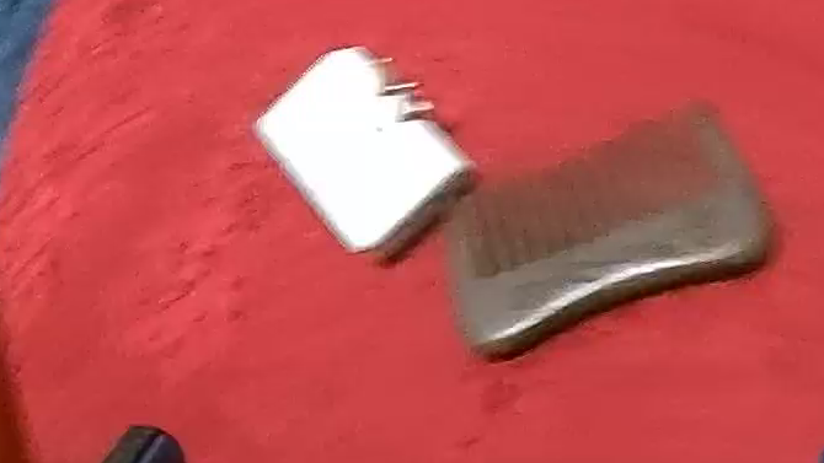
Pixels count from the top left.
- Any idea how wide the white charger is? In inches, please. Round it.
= 2
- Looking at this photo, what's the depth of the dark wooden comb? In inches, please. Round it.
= 8
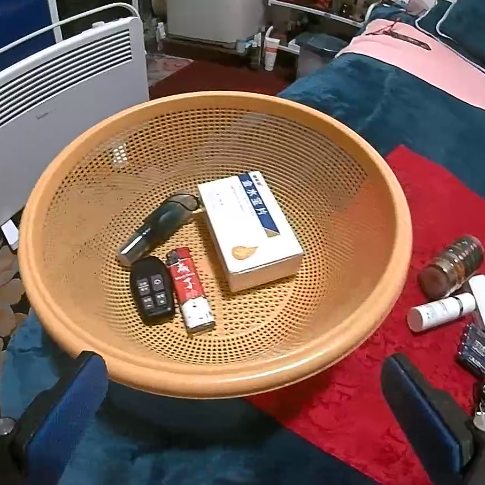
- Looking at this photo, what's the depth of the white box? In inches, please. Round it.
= 11
